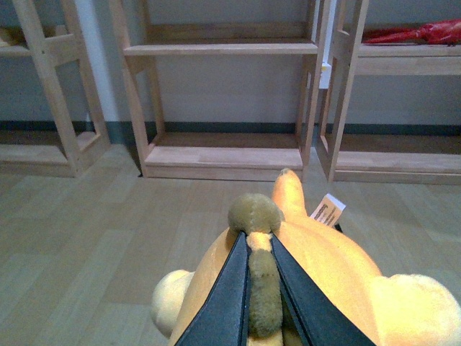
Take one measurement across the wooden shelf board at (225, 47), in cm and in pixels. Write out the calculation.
Actual span ≈ 65.3 cm
Endpoints: (124, 49), (316, 47)
Span in the image = √((316 - 124)² + (49 - 47)²) = 192 px
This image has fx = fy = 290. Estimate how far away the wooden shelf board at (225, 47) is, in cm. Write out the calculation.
Distance = focal length · actual span / span in the image = 290 · 65.3 / 192 = 98.6 cm
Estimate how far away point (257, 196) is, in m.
0.105
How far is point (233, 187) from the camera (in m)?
1.080
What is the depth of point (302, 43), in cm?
102.9
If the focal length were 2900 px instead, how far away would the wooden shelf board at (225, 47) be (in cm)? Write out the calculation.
Distance = focal length · actual span / span in the image = 2900 · 65.3 / 192 = 986.3 cm
